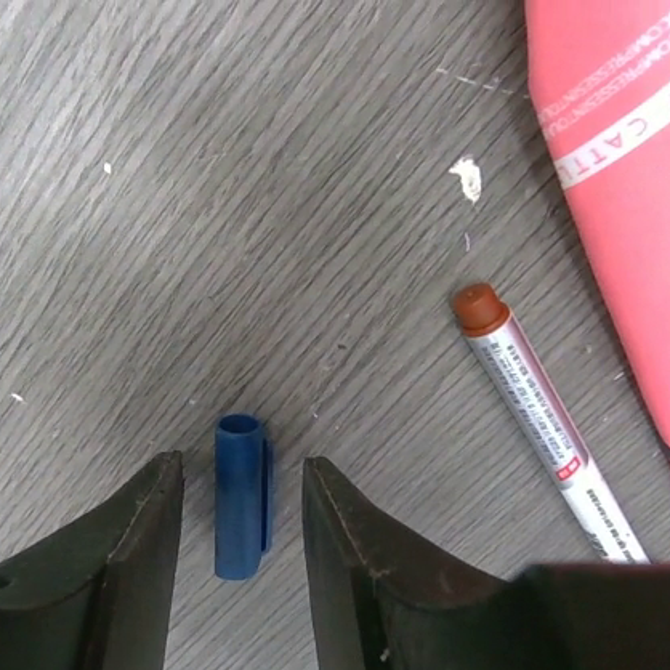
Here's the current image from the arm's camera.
Right now, the brown-tipped pen is 7 cm from the gripper tips.
The blue cap has a depth from the camera of 15 cm.
Compared with the fingertips, the pink cloth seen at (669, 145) sits off to the side by 7 cm to the right.
